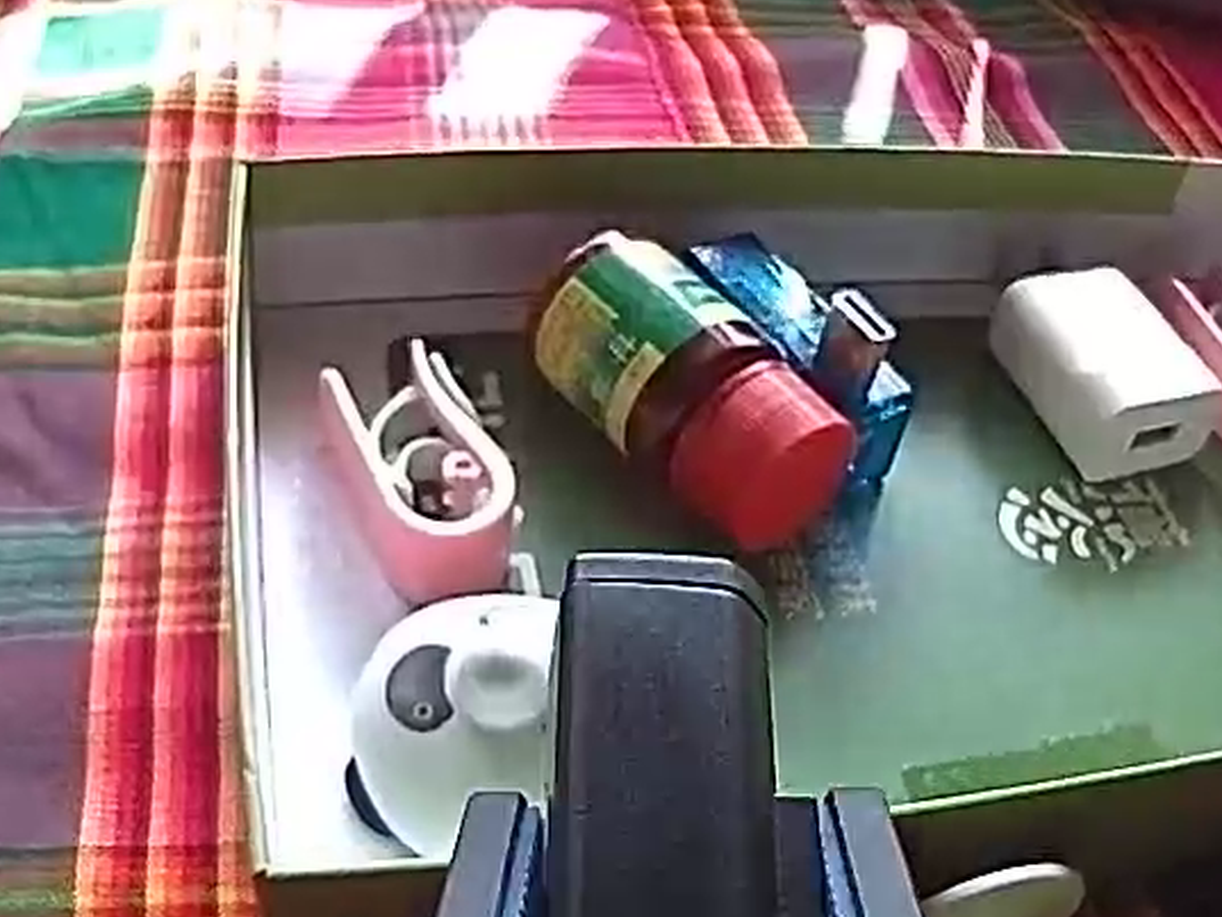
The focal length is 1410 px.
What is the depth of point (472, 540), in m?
0.212
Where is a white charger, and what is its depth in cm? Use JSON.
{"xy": [1088, 349], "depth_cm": 26.0}
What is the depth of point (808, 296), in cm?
25.5
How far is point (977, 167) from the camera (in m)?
0.281
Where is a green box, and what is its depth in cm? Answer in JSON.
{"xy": [1138, 676], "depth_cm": 23.3}
